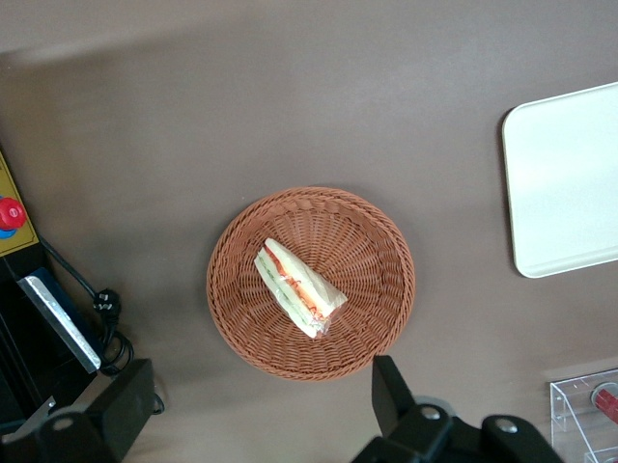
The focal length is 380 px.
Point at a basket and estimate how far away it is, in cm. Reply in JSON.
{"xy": [368, 241], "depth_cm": 56.0}
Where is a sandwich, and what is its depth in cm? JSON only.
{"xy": [297, 287], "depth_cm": 48.8}
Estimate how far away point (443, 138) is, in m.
0.536
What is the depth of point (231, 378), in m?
0.623
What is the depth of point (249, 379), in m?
0.624
